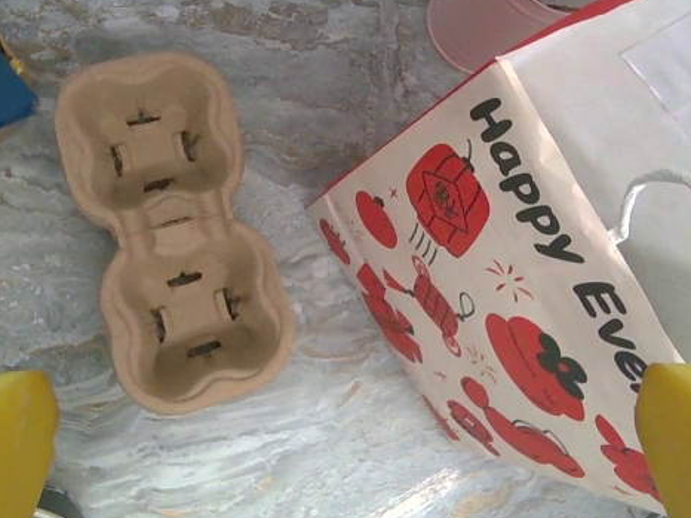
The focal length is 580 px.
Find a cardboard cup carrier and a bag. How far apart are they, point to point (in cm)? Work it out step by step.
Cardboard cup carrier: at (172, 233), depth ≈ 34.2 cm
Bag: at (521, 256), depth ≈ 22.9 cm
Gap in the image plane ≈ 16.9 cm
Depth gap = 34.2 - 22.9 = 11.3 cm
Distance = sqrt(gap in the image plane^2 + depth gap^2) = sqrt(16.9^2 + 11.3^2) = 20.3 cm
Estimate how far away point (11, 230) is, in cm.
37.1
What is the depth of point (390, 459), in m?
0.414
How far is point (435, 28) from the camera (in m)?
0.510
